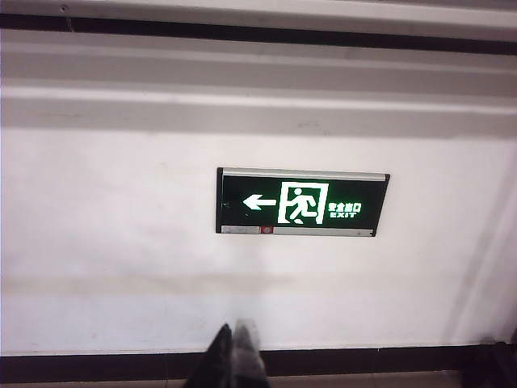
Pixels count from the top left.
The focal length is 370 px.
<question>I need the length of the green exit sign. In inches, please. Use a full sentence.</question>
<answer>The overall length of the green exit sign works out to 14.7 inches.</answer>
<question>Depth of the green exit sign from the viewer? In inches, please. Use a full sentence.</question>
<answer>The distance between the camera and the green exit sign comes out to 31.9 inches.</answer>
